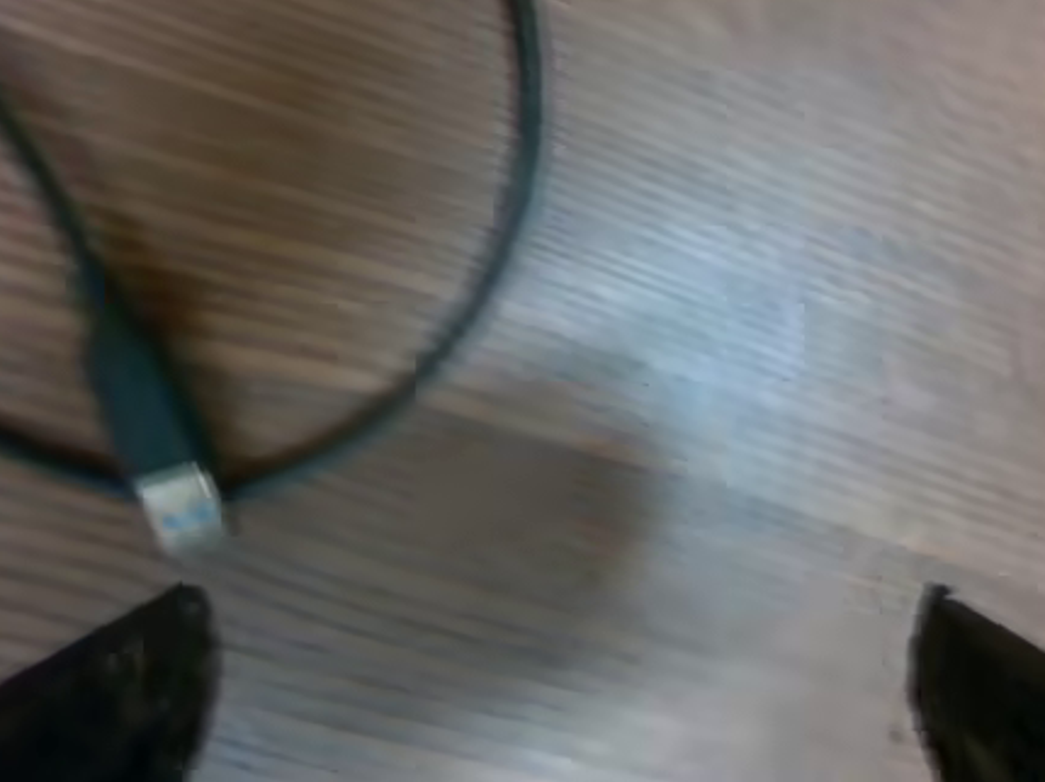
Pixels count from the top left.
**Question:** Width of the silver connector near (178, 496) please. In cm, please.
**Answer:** 1.4

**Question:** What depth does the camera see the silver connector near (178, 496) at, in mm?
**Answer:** 138

